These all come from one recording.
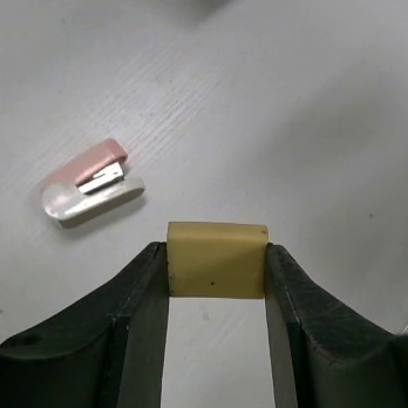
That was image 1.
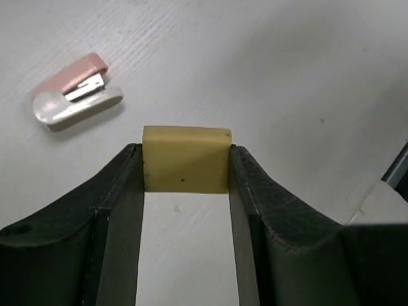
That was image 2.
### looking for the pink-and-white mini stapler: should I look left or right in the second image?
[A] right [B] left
[B]

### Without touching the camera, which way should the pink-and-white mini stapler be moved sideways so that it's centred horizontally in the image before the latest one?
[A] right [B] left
[A]

